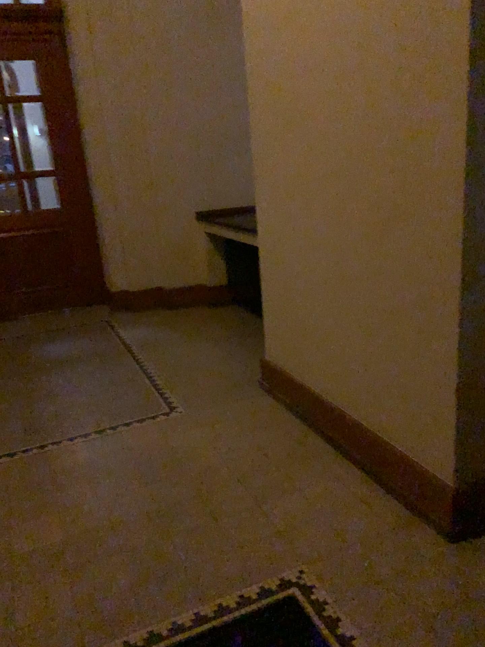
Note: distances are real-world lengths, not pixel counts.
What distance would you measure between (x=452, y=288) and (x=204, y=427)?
169cm

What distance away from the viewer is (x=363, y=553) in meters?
2.01

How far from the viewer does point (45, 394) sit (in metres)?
3.67

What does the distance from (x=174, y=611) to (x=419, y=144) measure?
1.81 m

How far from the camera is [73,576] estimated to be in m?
2.02

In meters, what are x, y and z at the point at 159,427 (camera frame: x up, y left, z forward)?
(-0.64, 0.47, 3.09)

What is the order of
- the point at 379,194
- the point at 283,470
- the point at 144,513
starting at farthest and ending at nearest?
the point at 283,470, the point at 144,513, the point at 379,194

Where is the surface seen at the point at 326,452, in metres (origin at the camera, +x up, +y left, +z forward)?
(-0.69, -0.43, 2.72)

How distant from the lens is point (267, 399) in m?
3.34

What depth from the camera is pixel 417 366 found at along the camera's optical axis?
2109mm

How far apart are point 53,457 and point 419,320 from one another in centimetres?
200

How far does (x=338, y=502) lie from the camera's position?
7.57 feet

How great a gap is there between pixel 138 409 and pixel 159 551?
4.30 feet

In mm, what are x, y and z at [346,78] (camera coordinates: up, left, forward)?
(964, -424, 2182)

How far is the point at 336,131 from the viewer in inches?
91.4

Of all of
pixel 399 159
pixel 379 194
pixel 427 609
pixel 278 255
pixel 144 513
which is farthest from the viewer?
pixel 278 255

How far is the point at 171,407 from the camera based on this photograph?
3.33 metres

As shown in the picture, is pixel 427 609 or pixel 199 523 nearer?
pixel 427 609

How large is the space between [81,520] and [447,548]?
149 centimetres

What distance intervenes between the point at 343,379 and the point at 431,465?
662 mm

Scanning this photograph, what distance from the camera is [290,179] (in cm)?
279

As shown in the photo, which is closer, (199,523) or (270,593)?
(270,593)

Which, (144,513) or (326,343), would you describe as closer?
(144,513)
